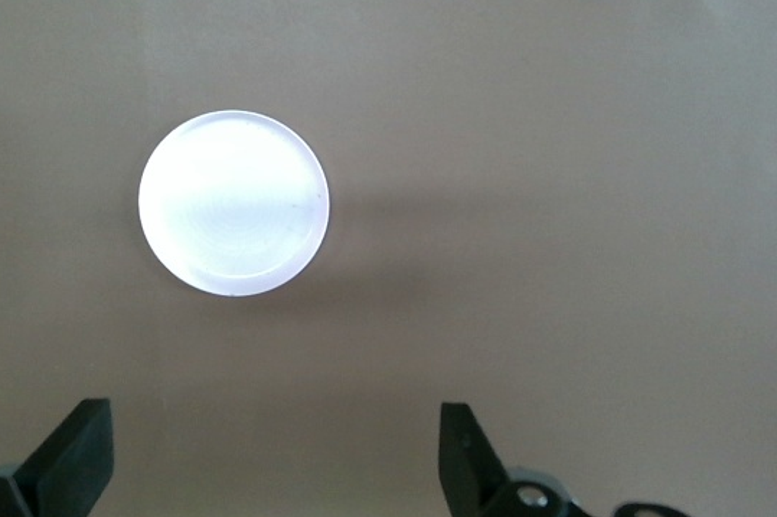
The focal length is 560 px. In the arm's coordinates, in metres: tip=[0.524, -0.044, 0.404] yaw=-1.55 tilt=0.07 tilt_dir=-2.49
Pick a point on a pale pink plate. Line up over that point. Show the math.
Pale pink plate: pixel (234, 202)
Going straight down, the gripper lands at: (287, 203)
Gap right in the image ~ -0.054 m
Gap up in the image ~ 0.002 m
Image right, in the arm's axes = (cos(yaw), sin(yaw)) = (cos(-1.55), sin(-1.55)) = (0.021, -1.000)
Image up, in the arm's axes = (-sin(yaw), cos(yaw)) = (1.000, 0.021)
Move = gap right * image right + gap up * image up = -0.054 * (0.021, -1.000) + 0.002 * (1.000, 0.021) = (0.001, 0.054) m
New position = tip + move = (0.524, -0.044) + (0.001, 0.054) = (0.525, 0.010) m
Length of the move = sqrt(0.001**2 + 0.054**2) = 0.054 m
Lined up before moving (within 0.02 m)? 0.054 >= 0.02, so no
